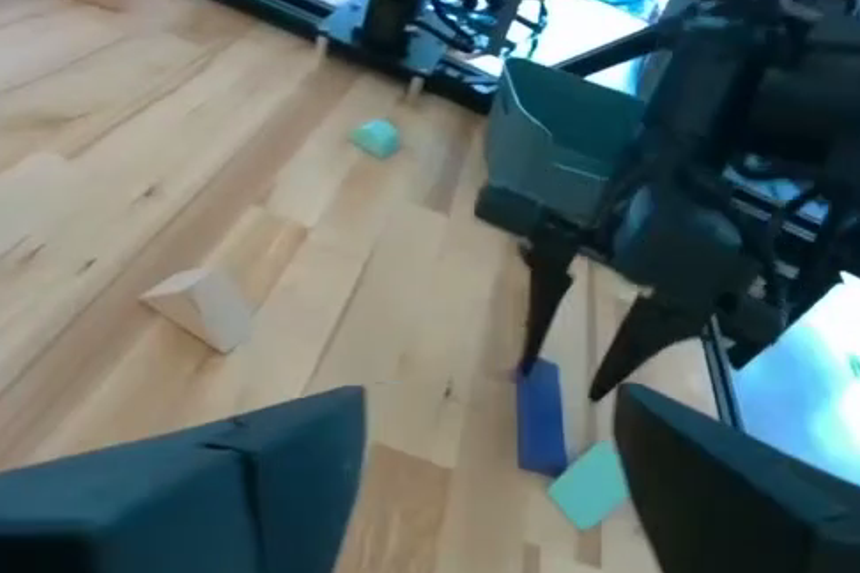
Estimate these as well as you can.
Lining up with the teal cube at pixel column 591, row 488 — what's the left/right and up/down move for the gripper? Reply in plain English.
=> 7.3 centimetres right and 14.1 centimetres down in the end effector's frame.
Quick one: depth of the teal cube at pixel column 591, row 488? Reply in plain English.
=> 31.1 centimetres or so.
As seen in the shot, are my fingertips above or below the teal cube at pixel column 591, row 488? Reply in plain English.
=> In the shot, the fingertips are above the teal cube at pixel column 591, row 488.
